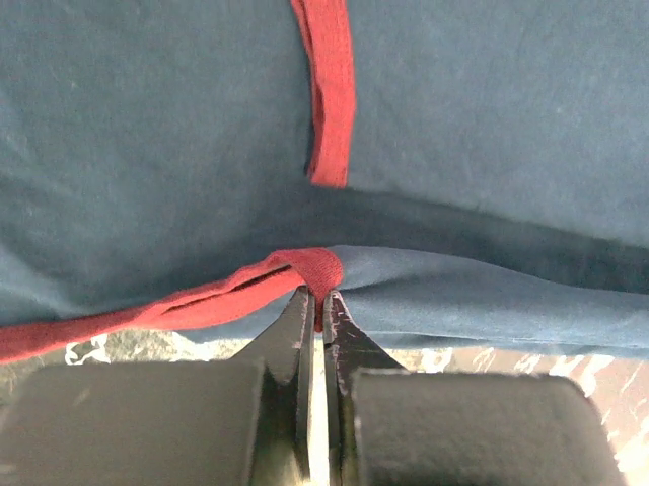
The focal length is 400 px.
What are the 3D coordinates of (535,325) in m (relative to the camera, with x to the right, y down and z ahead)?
(0.127, 0.048, 0.237)

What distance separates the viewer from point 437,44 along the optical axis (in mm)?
184

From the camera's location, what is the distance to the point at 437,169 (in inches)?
8.30

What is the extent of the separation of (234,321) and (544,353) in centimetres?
24.2

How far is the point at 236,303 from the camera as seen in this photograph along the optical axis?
187mm

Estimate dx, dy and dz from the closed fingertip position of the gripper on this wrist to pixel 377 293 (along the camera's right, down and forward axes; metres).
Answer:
(0.026, 0.003, 0.038)

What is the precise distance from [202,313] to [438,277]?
0.385ft

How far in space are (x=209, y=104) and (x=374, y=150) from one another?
8.0 cm

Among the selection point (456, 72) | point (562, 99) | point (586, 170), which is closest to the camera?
point (456, 72)

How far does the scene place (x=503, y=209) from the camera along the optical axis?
0.233 meters

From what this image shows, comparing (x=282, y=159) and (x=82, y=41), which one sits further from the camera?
(x=282, y=159)

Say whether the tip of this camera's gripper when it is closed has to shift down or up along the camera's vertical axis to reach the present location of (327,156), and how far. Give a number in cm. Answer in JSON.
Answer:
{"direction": "up", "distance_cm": 6.1}

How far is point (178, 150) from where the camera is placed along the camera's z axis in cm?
17.1

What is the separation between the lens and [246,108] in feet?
0.564

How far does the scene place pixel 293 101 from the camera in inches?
6.94

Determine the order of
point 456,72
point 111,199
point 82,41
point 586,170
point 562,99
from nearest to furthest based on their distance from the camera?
point 82,41 → point 111,199 → point 456,72 → point 562,99 → point 586,170

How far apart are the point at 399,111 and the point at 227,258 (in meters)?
0.111

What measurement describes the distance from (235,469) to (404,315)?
0.544 ft

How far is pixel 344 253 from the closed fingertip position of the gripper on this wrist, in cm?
2.7

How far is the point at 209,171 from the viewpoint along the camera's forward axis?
0.178 metres

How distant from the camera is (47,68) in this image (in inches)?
5.75

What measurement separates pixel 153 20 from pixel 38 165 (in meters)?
0.074

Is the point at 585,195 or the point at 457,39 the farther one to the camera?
the point at 585,195

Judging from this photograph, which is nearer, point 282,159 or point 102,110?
point 102,110

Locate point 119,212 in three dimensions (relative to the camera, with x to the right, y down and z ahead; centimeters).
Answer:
(-9.1, -1.5, 17.3)

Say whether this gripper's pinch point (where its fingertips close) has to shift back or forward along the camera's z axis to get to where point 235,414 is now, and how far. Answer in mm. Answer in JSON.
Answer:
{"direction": "back", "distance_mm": 106}

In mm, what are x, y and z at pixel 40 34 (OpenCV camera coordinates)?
(-103, -77, 141)
